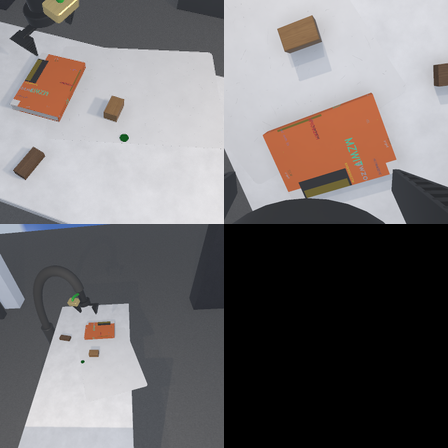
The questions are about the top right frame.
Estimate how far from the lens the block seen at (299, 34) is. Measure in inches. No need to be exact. ~12 inches.
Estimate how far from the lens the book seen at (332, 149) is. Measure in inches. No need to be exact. ~14 inches.
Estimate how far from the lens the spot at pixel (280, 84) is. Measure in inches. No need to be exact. ~14 inches.
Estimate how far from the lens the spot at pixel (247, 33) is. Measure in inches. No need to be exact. ~14 inches.
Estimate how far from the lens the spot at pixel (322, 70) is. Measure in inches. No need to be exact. ~14 inches.
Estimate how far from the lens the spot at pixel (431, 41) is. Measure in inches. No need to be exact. ~13 inches.
